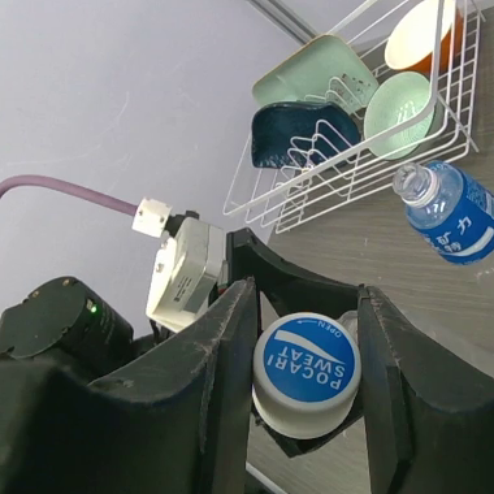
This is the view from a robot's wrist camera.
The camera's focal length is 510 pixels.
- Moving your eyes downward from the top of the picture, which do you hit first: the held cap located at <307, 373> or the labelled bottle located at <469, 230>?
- the labelled bottle
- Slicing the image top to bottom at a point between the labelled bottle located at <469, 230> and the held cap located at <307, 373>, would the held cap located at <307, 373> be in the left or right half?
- left
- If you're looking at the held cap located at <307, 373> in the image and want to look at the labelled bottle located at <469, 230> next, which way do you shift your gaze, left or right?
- right
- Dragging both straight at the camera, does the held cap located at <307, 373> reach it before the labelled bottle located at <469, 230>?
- yes
